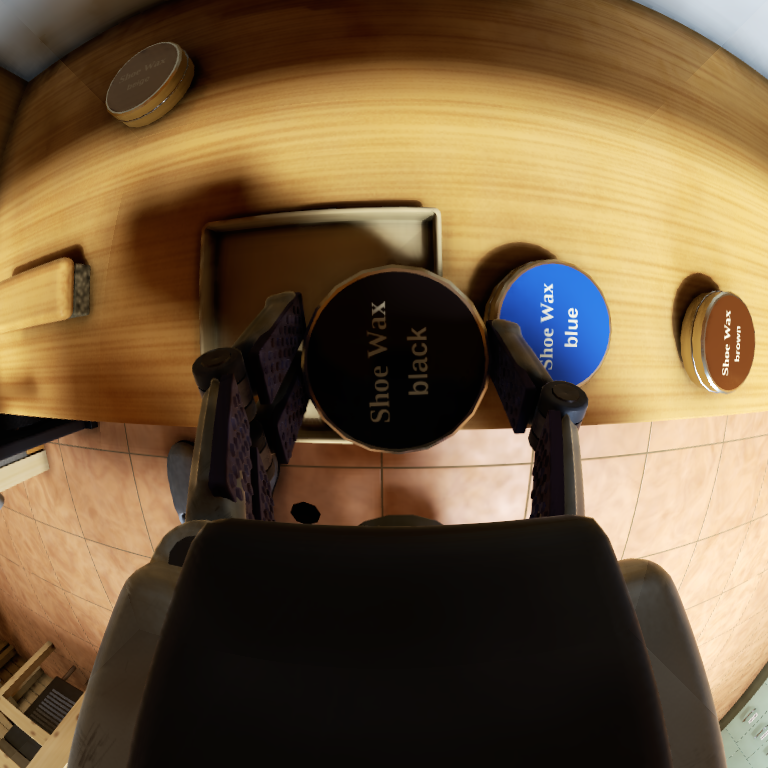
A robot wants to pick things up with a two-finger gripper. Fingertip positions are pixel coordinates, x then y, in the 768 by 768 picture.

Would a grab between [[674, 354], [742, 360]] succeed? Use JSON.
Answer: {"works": true}

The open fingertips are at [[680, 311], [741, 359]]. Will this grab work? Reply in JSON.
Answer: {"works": true}

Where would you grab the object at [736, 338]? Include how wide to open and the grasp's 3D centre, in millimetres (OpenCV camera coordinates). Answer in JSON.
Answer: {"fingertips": [[708, 401], [712, 278]], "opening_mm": 90, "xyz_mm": [238, -32, 185]}

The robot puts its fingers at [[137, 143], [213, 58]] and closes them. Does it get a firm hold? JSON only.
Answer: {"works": false, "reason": "slips"}

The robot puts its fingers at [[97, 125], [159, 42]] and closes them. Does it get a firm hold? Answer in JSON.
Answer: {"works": false, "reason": "slips"}

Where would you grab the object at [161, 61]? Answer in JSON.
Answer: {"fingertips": [[114, 130], [197, 48]]}

